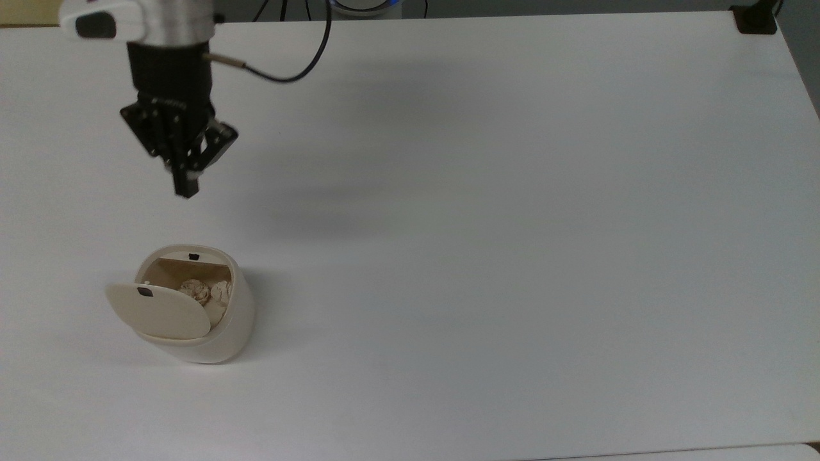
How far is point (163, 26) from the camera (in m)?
0.495
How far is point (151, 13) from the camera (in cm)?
48.7
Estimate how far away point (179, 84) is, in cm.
53.6
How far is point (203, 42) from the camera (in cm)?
55.9
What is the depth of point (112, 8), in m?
0.480
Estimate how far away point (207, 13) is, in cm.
51.7
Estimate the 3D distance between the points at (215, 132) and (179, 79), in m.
0.064
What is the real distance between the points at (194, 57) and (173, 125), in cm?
7.7
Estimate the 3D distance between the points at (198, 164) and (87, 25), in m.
0.163
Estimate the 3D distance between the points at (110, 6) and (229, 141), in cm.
15.8
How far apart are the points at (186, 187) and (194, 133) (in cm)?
7.6
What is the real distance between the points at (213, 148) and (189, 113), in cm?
4.1
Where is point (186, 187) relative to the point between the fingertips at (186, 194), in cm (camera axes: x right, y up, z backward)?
0.6, 0.7, 1.5
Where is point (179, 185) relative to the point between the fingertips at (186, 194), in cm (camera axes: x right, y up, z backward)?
0.0, 0.9, 1.8
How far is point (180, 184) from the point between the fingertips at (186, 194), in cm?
2.3
